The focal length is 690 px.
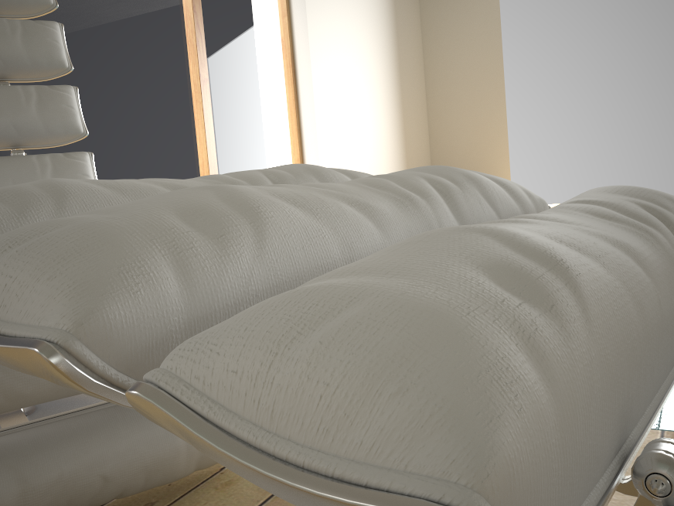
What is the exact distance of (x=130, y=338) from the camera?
0.88 ft

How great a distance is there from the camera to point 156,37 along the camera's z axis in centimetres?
347

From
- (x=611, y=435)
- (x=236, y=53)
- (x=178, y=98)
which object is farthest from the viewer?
(x=236, y=53)

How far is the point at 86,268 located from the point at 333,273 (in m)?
0.10

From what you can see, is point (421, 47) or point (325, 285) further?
point (421, 47)

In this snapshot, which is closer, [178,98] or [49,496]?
[49,496]

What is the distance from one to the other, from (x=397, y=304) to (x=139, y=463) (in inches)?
30.8

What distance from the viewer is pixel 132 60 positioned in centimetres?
332

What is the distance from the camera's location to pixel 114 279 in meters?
0.27

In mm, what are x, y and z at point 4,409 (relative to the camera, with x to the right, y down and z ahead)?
(-385, 181, 795)

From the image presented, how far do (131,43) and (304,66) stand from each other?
1.48 m

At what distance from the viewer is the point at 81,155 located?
4.75 feet

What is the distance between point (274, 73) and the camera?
4408mm

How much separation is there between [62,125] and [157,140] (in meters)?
2.07

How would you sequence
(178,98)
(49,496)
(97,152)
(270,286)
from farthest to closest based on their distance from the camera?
(178,98) → (97,152) → (49,496) → (270,286)

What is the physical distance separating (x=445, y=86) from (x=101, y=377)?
20.7 feet

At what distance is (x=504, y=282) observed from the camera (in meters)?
0.24

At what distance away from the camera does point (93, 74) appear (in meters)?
3.11

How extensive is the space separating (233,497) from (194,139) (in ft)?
9.84

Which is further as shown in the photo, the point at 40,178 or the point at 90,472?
the point at 40,178

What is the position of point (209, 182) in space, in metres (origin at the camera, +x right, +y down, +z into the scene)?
(-0.11, -0.06, 0.58)

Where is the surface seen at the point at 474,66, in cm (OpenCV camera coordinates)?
(123, -167, 612)

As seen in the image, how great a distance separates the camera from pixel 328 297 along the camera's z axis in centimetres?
22
